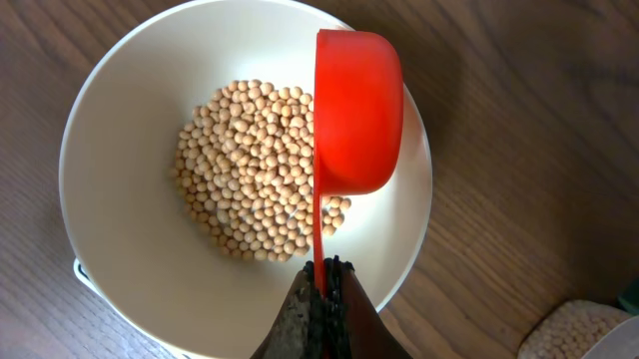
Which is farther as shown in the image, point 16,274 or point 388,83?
point 16,274

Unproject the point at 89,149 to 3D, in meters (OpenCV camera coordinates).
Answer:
(-0.106, -0.013, 0.149)

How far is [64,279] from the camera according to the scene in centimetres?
25.3

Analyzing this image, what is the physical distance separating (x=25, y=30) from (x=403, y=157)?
29.2 cm

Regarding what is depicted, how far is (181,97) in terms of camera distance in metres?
0.18

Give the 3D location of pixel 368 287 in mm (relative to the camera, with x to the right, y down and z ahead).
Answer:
(26, 54, 159)

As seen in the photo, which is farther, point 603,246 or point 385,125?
point 603,246

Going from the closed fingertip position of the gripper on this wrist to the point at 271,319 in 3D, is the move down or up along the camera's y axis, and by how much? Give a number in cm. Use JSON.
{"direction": "down", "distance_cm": 4.1}

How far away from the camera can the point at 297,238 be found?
205mm

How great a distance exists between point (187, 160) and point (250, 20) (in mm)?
95

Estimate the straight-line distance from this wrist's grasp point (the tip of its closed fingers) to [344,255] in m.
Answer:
0.10

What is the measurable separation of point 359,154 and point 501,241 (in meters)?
0.21

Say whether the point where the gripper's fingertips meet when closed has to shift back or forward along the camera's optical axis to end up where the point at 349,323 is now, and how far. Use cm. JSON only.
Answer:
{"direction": "back", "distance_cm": 3.1}

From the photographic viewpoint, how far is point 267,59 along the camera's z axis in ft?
0.57

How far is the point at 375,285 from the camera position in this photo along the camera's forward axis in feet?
0.51

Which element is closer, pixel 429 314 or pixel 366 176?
pixel 366 176

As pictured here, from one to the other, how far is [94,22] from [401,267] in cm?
27.6

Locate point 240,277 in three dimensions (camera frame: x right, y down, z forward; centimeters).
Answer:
(-4.7, 6.1, 19.9)

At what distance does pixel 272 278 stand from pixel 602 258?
25.7cm

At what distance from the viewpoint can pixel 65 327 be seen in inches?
10.06

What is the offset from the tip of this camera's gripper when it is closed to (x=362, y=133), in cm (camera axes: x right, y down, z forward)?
(1.4, -4.9, 0.5)

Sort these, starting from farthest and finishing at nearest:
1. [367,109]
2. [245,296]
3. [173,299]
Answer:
[245,296] > [173,299] > [367,109]

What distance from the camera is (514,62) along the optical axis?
243mm

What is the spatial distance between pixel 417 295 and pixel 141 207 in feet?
0.68

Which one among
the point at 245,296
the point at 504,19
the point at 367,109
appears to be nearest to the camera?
the point at 367,109

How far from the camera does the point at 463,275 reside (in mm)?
252

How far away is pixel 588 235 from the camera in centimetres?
25.0
